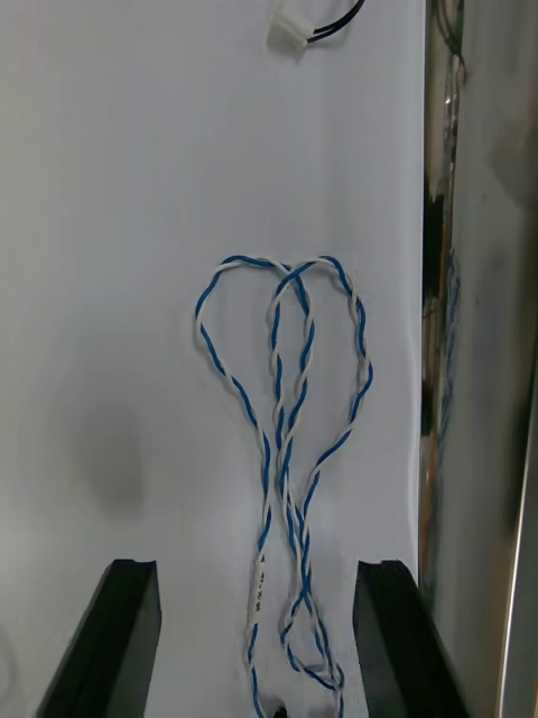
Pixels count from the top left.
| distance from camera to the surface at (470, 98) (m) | 0.097 |
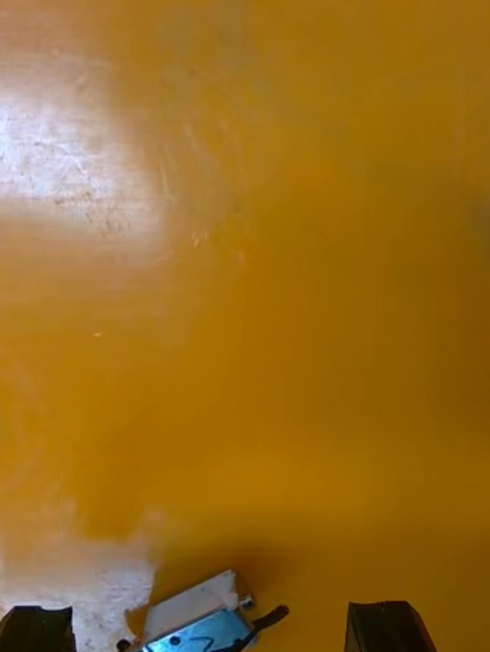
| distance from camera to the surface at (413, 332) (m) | 0.111 |
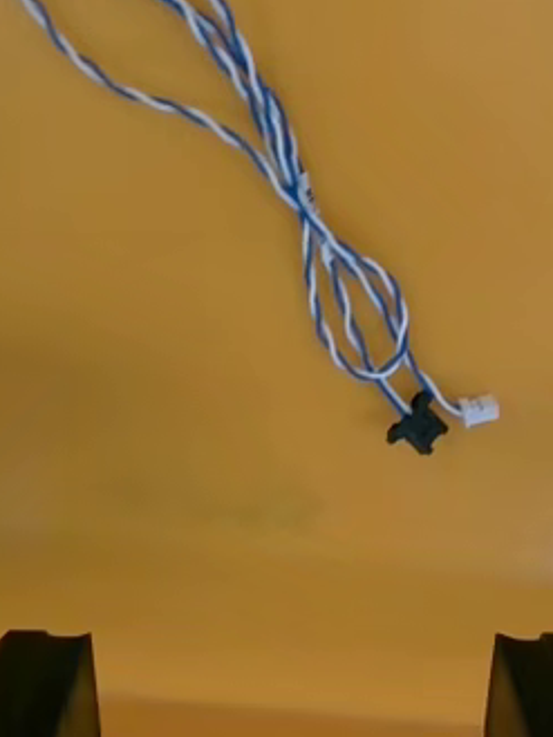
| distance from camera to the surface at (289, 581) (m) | 0.232 |
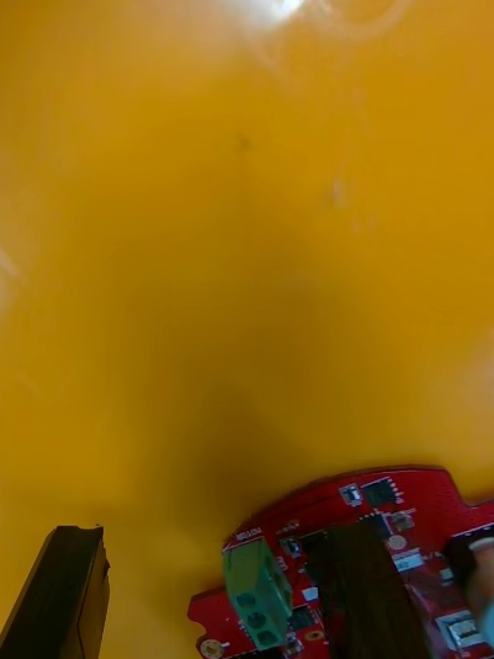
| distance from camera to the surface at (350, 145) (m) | 0.081 |
